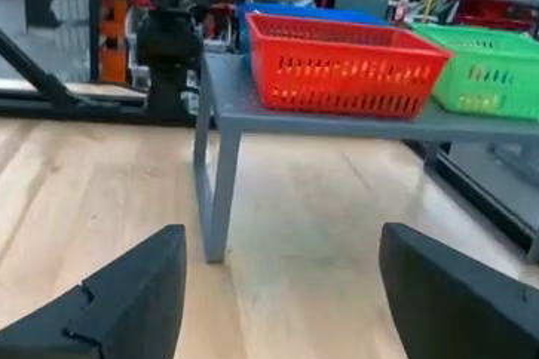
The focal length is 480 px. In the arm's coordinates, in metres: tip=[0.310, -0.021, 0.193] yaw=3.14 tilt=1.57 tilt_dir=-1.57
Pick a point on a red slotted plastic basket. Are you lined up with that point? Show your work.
Red slotted plastic basket: pixel (333, 67)
Where the gripper would land, going straight down: below the image
Offset right in the image ≈ 0.066 m
Offset up in the image ≈ 0.276 m
Image right, in the arm's axes = (cos(yaw), sin(yaw)) = (cos(3.14), sin(3.14)) = (-1.000, 0.002)
Image up, in the arm's axes = (-sin(yaw), cos(yaw)) = (-0.002, -1.000)
Move = offset right × image right + offset up × image up = 0.066 × (-1.000, 0.002) + 0.276 × (-0.002, -1.000) = (-0.067, -0.276) m
Target = tip + move = (0.310, -0.021) + (-0.067, -0.276) = (0.243, -0.297) m
Length of the move = √((-0.067)² + (-0.276)²) = 0.284 m
Lined up (within 0.02 m)? 0.284 ≥ 0.02, so no
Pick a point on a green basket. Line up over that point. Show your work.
Green basket: pixel (508, 76)
Where the gripper would land, going straight down: below the image
Offset right in the image ≈ 0.217 m
Offset up in the image ≈ 0.300 m
Image right, in the arm's axes = (cos(yaw), sin(yaw)) = (cos(3.14), sin(3.14)) = (-1.000, 0.002)
Image up, in the arm's axes = (-sin(yaw), cos(yaw)) = (-0.002, -1.000)
Move = offset right × image right + offset up × image up = 0.217 × (-1.000, 0.002) + 0.300 × (-0.002, -1.000) = (-0.218, -0.300) m
Target = tip + move = (0.310, -0.021) + (-0.218, -0.300) = (0.092, -0.321) m
Length of the move = √((-0.218)² + (-0.300)²) = 0.371 m
Lined up already (within 0.02 m)? 0.371 ≥ 0.02, so no
